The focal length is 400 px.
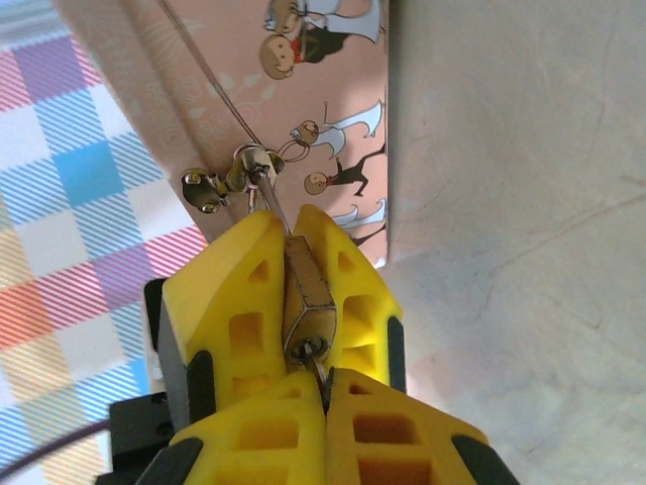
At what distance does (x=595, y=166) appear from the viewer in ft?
0.26

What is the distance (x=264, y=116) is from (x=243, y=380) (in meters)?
0.09

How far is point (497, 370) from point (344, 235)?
9.2cm

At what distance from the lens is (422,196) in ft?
0.53

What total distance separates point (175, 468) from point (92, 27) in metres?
0.11

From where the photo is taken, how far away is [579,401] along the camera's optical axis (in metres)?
0.11

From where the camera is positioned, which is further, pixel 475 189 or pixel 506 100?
pixel 475 189

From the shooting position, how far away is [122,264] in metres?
0.63

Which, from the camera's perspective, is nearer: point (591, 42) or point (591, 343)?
point (591, 42)

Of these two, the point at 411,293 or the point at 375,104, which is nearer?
the point at 375,104

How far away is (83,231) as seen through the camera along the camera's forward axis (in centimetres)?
62.6

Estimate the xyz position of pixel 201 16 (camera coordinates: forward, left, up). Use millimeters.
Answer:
(112, 33, 65)

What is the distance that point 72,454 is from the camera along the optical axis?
24.12 inches

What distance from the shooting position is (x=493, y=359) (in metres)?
0.15

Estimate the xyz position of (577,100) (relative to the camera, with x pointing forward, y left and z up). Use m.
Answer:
(0.076, -0.050, 0.028)

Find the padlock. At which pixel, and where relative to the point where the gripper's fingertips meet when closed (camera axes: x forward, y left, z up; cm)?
(306, 299), offset (-0.2, 0.4, 2.2)

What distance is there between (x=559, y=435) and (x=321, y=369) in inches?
3.53

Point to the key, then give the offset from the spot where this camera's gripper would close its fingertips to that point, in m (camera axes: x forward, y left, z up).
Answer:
[315, 364], offset (-0.001, 0.002, 0.007)

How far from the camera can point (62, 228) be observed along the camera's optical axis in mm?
622
